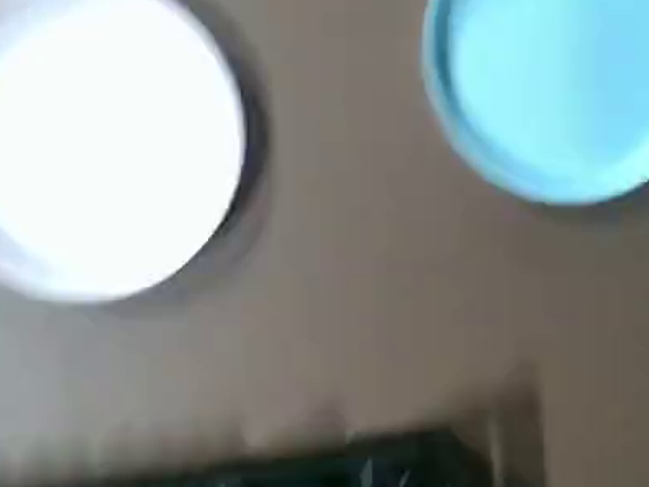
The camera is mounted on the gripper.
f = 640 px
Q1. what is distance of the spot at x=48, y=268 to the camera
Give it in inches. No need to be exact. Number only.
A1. 16

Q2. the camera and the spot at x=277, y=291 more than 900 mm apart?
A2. no

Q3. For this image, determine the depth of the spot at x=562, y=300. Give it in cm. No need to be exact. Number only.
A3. 40

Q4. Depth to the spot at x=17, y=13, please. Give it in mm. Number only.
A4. 379

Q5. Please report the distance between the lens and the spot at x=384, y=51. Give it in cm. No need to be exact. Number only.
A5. 39

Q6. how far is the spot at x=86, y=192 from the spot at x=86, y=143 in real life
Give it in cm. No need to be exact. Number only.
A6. 3

